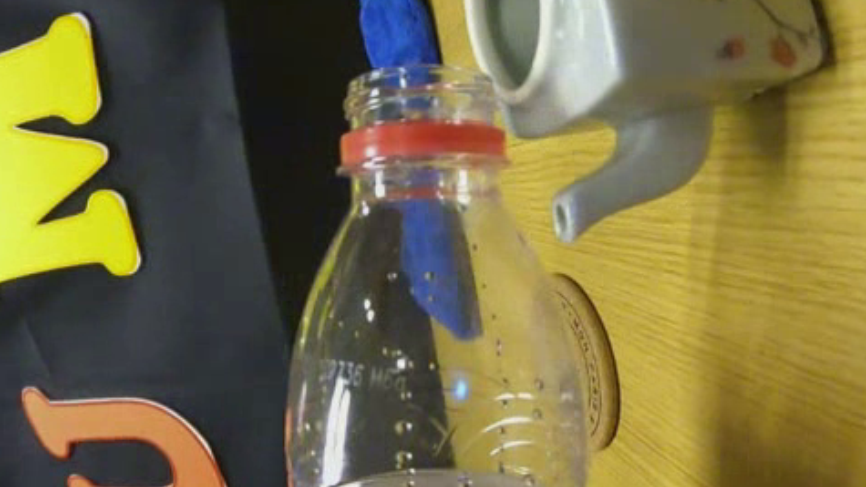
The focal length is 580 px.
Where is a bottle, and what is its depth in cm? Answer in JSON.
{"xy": [436, 416], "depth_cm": 9.0}
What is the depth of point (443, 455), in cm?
9.1
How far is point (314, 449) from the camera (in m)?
0.096
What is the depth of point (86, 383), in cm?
62.3
